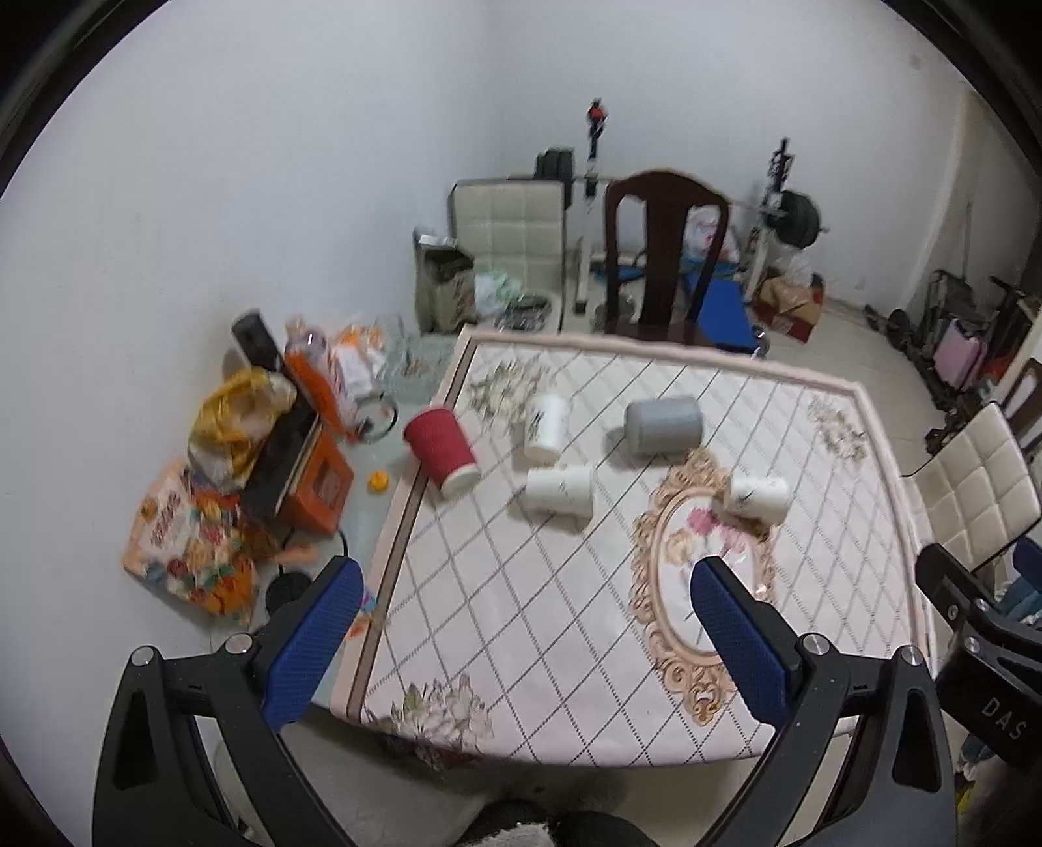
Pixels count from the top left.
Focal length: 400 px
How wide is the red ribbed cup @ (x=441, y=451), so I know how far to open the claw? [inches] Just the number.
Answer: 2.9
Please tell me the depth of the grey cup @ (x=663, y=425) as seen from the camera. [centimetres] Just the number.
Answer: 51.7
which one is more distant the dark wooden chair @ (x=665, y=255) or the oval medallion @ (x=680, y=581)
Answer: dark wooden chair
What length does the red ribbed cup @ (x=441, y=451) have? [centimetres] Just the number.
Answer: 11.9
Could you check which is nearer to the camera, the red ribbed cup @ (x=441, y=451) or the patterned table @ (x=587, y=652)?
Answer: patterned table
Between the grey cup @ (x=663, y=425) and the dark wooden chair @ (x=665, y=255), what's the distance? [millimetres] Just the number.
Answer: 858
